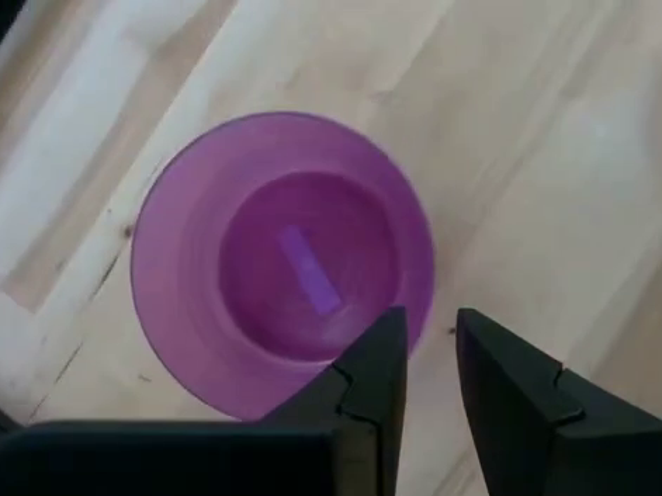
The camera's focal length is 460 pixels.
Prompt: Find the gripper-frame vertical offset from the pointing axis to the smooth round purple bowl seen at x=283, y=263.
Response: The gripper should go 2.2 centimeters down.

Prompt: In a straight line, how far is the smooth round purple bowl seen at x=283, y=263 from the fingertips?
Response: It's 12.8 centimeters.

